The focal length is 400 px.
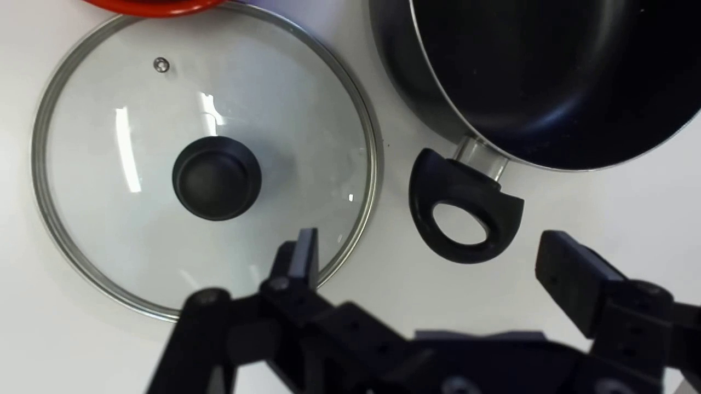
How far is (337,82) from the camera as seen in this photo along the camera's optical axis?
31.7 cm

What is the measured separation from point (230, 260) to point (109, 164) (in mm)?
114

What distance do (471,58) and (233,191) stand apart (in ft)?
0.73

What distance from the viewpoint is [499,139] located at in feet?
1.10

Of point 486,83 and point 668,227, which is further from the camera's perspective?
point 668,227

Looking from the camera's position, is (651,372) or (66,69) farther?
(66,69)

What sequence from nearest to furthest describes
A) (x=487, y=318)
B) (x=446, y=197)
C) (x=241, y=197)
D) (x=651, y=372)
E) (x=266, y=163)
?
(x=651, y=372) → (x=446, y=197) → (x=241, y=197) → (x=266, y=163) → (x=487, y=318)

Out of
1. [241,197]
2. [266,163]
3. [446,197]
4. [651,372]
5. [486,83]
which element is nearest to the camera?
[651,372]

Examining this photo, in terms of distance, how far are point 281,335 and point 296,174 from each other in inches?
8.58

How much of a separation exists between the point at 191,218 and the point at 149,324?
97 millimetres

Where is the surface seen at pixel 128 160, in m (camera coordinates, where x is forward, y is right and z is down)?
(0.295, -0.162, -0.027)

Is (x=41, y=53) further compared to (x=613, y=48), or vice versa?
(x=613, y=48)

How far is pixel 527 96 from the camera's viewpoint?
349 millimetres

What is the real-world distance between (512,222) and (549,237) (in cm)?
10.6

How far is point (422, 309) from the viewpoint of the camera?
1.265ft

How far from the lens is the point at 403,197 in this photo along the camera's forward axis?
35.3cm

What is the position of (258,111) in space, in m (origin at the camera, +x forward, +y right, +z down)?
(0.308, -0.070, -0.066)

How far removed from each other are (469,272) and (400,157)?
135 mm

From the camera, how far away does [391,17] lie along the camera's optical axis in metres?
0.25

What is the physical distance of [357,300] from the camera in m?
0.37

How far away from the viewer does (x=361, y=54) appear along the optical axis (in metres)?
0.32

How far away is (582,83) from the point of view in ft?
1.15

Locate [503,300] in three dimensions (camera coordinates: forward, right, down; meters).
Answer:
(0.403, 0.154, 0.104)
